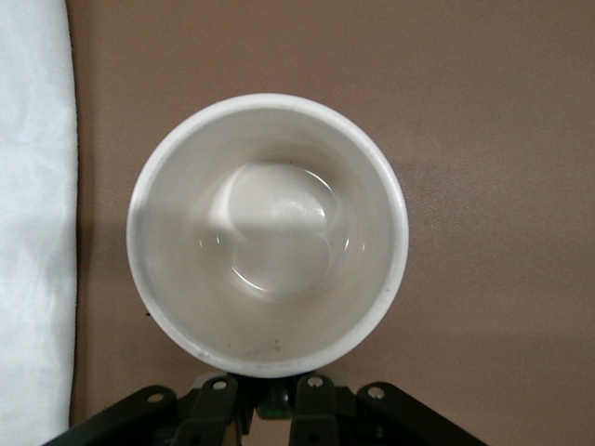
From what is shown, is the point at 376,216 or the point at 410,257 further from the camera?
the point at 410,257

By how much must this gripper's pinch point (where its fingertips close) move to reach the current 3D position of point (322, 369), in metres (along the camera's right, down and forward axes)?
(0.024, 0.023, 0.041)

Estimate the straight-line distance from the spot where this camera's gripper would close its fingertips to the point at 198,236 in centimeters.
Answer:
6.5

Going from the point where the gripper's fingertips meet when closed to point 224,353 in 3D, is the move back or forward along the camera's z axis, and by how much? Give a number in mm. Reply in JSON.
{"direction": "back", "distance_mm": 40}

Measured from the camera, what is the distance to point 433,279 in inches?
7.93

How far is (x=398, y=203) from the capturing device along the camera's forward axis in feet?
0.41

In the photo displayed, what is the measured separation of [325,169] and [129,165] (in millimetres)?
120

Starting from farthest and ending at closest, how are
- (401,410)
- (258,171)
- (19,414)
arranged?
(19,414) > (258,171) > (401,410)

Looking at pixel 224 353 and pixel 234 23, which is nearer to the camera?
pixel 224 353

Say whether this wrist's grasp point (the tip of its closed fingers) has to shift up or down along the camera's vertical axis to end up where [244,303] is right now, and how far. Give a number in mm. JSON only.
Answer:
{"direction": "up", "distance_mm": 22}

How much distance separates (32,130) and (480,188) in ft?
0.85

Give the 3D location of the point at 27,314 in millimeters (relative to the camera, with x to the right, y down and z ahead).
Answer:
(-160, 53, 209)

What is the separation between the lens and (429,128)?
0.20 meters

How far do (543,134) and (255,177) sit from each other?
162 mm

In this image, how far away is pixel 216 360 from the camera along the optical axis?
12.1 centimetres

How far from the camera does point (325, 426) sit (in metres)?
0.09

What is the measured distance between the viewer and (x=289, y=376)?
0.14 meters

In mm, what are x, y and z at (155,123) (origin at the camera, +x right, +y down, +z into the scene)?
(-85, -60, 211)

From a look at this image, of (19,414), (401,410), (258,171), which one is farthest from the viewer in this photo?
(19,414)

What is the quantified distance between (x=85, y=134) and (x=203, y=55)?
0.09m

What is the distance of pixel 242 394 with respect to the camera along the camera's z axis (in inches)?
4.84

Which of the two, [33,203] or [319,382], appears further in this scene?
[33,203]

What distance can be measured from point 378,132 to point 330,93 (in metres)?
0.04

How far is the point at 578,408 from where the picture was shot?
0.20m

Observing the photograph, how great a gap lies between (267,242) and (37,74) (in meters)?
0.17

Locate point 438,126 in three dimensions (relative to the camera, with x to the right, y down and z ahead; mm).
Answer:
(78, -55, 202)

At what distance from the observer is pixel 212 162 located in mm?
151
